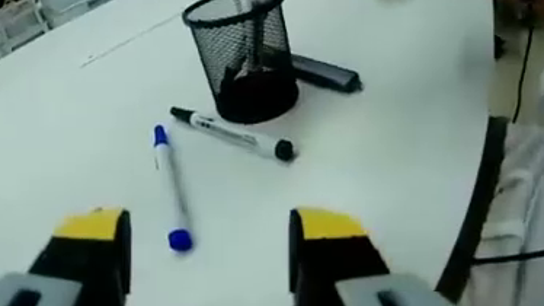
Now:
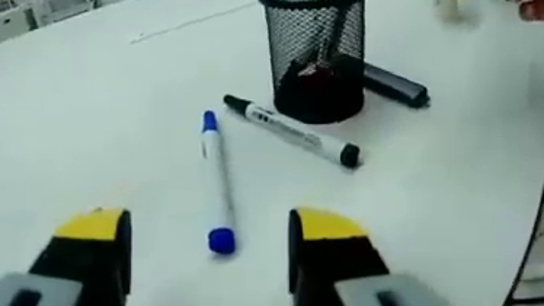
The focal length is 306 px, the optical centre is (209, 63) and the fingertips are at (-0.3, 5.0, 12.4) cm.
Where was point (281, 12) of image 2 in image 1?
[204, 29]
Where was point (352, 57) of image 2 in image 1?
[283, 51]
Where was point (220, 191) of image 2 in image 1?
[173, 198]
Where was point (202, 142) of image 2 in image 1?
[155, 155]
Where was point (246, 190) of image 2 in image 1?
[197, 193]
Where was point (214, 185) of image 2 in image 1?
[168, 193]
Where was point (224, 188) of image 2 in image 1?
[177, 194]
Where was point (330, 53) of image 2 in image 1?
[257, 57]
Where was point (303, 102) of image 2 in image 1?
[240, 104]
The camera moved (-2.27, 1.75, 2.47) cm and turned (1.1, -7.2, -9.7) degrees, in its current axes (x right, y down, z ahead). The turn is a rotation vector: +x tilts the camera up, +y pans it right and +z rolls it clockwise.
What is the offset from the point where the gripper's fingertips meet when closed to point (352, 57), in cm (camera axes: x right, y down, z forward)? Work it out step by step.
In image 1: (283, 51)
Lens distortion: too large to triangulate
Estimated depth: about 20.7 cm
Right of the camera: about 10.5 cm
Down from the camera: about -0.4 cm
From the fingertips = (right, down, depth) - fingertips = (10.5, -0.4, 20.7) - (-0.3, 5.0, 12.4) = (10.8, -5.4, 8.3) cm
If I closed now, would that point be between the fingertips? no
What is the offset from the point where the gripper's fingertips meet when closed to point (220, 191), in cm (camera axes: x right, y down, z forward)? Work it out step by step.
In image 1: (173, 198)
Lens distortion: too large to triangulate
Estimated depth: about 16.7 cm
Right of the camera: about 0.6 cm
Down from the camera: about 7.5 cm
From the fingertips = (right, down, depth) - fingertips = (0.6, 7.5, 16.7) - (-0.3, 5.0, 12.4) = (0.9, 2.5, 4.3) cm
If I closed now, would that point be between the fingertips? no
